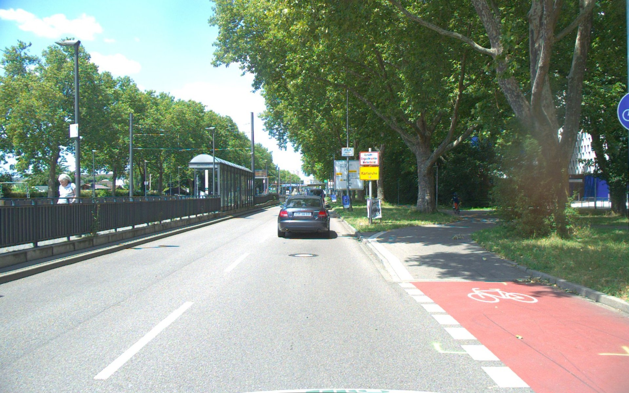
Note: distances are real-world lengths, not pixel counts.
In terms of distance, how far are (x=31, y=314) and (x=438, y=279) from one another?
678cm

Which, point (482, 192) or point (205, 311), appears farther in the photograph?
point (482, 192)

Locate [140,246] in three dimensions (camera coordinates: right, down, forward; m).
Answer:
(-4.98, 1.39, 14.69)

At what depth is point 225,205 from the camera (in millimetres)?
32760

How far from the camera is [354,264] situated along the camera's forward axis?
465 inches

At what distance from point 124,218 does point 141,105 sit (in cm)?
6880

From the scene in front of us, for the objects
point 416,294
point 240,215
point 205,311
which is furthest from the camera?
point 240,215

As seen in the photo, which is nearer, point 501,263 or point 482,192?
point 501,263

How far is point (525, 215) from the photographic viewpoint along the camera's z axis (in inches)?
573

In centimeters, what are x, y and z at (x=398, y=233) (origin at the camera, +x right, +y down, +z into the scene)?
(286, 137, 1907)

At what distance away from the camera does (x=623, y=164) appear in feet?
110

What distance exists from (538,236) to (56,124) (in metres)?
54.0

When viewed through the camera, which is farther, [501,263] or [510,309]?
[501,263]

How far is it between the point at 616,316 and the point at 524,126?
28.3 feet

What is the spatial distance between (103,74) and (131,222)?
53382 mm

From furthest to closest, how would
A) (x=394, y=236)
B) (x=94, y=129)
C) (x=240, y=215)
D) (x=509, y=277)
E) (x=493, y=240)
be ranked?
1. (x=94, y=129)
2. (x=240, y=215)
3. (x=394, y=236)
4. (x=493, y=240)
5. (x=509, y=277)

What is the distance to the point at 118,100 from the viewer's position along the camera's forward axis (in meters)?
66.1

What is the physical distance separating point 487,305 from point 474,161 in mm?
49515

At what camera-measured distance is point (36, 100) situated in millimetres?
56243

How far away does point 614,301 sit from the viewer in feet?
24.7

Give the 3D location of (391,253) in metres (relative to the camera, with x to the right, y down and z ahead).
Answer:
(1.76, 1.41, 12.93)

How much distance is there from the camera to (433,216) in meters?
30.1

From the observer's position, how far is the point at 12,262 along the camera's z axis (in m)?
9.55
